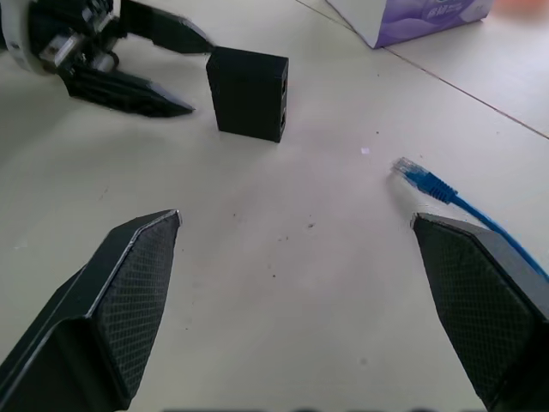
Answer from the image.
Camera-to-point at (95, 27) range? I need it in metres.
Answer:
0.209
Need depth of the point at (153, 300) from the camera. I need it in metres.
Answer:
0.080
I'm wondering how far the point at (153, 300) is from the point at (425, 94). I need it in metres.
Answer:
0.242
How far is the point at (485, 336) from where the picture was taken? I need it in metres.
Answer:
0.068
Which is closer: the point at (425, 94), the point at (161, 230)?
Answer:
point at (161, 230)
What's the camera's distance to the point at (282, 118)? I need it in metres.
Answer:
0.223
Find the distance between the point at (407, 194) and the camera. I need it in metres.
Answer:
0.195
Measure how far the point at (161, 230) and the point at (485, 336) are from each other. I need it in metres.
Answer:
0.077
